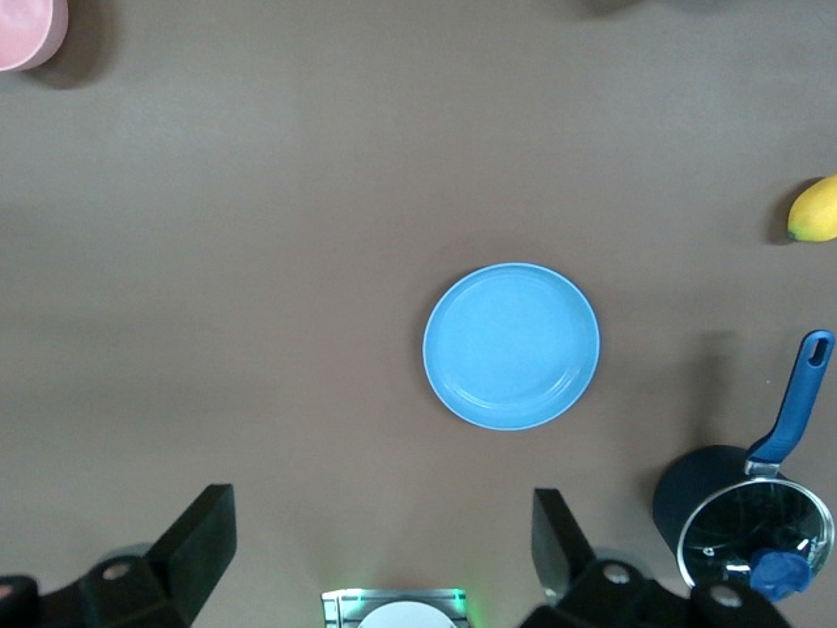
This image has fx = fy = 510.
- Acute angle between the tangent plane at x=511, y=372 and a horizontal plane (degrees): 1
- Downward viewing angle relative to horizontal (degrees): 76
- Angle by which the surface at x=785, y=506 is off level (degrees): 28
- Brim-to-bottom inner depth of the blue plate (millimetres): 12
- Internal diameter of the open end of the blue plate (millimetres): 186
